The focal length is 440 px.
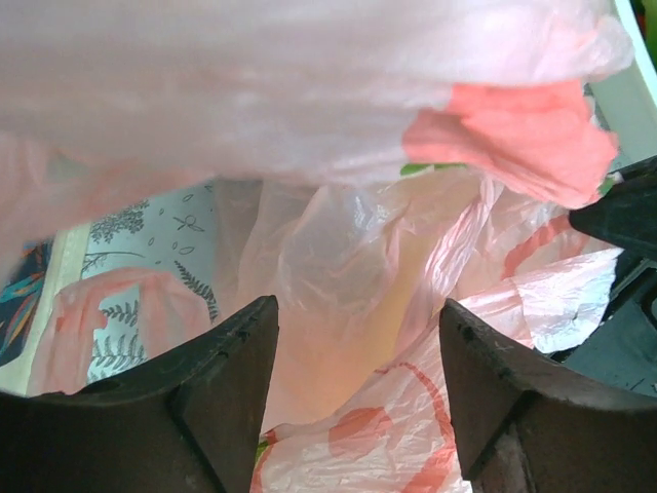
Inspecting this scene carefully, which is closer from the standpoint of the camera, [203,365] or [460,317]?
[203,365]

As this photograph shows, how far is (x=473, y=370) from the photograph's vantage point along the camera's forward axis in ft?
0.32

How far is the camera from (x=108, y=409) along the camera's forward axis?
0.05 m

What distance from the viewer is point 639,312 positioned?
13.47 inches

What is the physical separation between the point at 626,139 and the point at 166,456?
357 mm

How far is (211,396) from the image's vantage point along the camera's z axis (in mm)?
86

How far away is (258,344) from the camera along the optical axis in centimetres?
12.0

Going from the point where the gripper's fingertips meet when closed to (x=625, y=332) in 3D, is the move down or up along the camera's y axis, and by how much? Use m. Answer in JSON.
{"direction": "down", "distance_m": 0.050}

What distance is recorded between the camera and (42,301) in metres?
0.28

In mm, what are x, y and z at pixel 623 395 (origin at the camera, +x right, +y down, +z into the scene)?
(46, 23, 65)

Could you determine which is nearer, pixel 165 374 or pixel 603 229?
pixel 165 374

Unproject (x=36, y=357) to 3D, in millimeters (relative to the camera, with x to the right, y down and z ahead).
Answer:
(-180, 69, 285)

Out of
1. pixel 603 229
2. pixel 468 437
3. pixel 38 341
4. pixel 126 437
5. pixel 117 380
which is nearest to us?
pixel 126 437

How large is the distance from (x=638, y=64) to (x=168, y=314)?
0.34 metres

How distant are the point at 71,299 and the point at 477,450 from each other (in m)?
0.29

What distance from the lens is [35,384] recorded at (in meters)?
0.28

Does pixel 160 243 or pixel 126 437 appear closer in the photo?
pixel 126 437

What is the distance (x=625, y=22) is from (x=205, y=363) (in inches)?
11.80

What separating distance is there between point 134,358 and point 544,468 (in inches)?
11.84

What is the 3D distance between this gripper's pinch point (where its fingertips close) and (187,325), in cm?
19.7

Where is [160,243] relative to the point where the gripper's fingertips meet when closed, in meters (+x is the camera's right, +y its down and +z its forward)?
(-0.123, -0.022, 0.159)

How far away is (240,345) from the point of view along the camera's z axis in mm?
104

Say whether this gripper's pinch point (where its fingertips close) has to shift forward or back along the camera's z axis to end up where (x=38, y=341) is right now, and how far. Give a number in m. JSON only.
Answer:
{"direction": "forward", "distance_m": 0.138}

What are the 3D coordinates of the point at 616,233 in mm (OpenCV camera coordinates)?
(89, -4, 129)

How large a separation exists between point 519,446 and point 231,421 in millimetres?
60

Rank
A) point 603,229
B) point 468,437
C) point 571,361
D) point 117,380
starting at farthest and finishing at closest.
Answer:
point 571,361
point 603,229
point 468,437
point 117,380

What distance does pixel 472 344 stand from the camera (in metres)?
0.10
